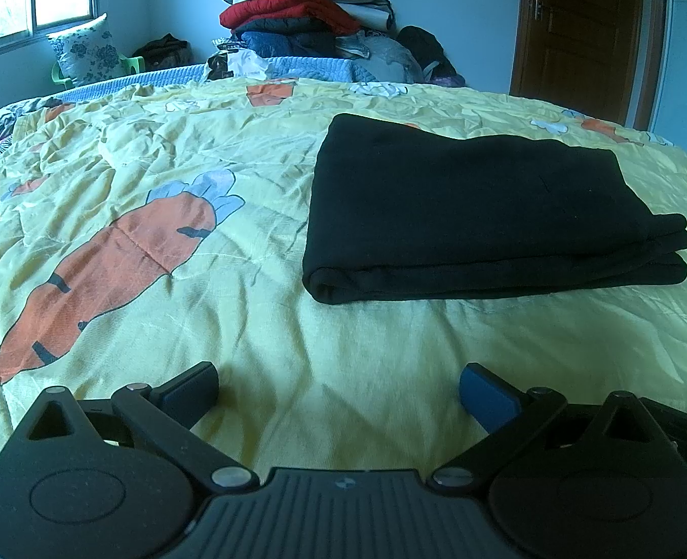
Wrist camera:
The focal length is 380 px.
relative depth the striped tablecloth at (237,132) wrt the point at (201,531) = Not visible.
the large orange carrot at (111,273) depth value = 0.196 metres.
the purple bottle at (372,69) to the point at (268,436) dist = No purple bottle in this image.
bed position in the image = (146,182)
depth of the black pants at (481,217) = 0.193 metres.
